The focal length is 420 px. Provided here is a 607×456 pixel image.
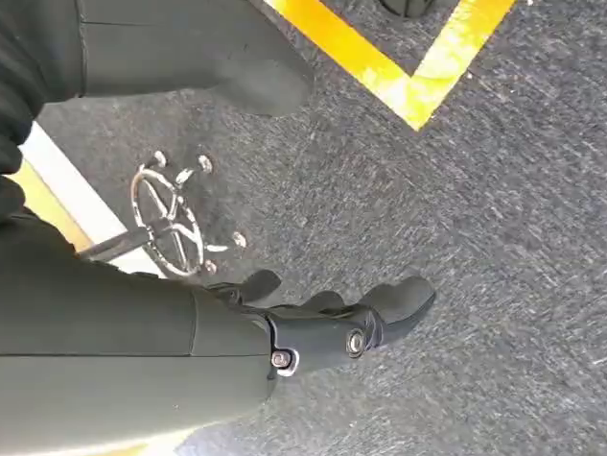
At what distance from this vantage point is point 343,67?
2.353 ft

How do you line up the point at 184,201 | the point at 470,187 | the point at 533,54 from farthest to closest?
the point at 184,201
the point at 470,187
the point at 533,54

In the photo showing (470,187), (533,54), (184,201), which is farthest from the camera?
(184,201)

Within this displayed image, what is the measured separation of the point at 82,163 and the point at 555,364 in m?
1.620

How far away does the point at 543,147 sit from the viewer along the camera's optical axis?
55.8 centimetres

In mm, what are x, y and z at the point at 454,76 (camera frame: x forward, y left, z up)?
(602, -222, 223)

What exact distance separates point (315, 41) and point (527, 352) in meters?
0.654

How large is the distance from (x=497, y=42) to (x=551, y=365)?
51.5 cm

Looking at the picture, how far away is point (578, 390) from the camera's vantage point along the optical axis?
0.654 meters

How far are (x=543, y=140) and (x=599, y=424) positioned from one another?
479mm

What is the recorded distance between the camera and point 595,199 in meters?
0.538

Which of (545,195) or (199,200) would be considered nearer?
(545,195)

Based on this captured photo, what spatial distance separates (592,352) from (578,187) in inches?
10.51

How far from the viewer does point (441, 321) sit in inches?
31.00

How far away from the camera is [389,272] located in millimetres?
821

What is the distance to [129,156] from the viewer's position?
132.7cm

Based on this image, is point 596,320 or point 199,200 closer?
point 596,320

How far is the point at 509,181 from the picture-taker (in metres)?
0.605

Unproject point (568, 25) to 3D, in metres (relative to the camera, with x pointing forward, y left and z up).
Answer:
(0.490, -0.322, 0.246)

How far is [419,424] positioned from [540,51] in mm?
801

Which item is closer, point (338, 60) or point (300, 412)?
point (338, 60)

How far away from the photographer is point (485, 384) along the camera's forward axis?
771mm

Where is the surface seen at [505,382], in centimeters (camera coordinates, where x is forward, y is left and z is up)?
(74.0, -37.1, -28.3)
